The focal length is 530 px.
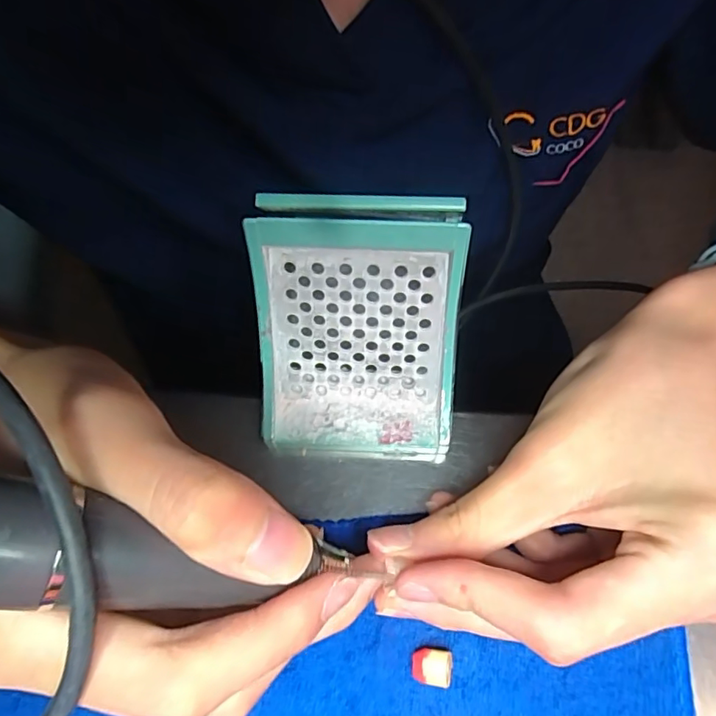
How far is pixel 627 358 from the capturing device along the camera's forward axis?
0.16 meters

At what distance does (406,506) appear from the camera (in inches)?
8.06

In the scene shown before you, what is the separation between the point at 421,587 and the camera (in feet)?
0.48

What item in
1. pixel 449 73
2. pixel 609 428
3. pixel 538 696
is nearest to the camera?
pixel 609 428

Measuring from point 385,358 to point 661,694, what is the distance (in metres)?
0.15

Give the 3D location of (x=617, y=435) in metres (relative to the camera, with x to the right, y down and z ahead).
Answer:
(0.076, 0.023, 0.153)

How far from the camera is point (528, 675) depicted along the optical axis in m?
0.18

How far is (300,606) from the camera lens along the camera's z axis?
129 millimetres

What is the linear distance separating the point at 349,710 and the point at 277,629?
77mm

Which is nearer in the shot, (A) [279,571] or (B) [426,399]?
(A) [279,571]

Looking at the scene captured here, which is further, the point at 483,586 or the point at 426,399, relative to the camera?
the point at 426,399

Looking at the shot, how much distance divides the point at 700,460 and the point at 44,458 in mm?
159

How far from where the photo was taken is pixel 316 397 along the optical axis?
0.21 metres

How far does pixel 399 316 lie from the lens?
198 millimetres

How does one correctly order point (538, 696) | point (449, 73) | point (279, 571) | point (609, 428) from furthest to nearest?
point (449, 73) → point (538, 696) → point (609, 428) → point (279, 571)

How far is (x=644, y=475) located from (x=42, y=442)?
5.85 inches

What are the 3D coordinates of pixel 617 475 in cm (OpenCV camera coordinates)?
(7.5, 3.4, 15.0)

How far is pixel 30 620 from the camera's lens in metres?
0.12

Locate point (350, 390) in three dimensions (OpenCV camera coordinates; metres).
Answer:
(-0.003, 0.013, 0.213)

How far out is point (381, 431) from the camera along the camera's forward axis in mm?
210

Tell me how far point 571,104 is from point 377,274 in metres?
0.16

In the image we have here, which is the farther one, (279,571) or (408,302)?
(408,302)
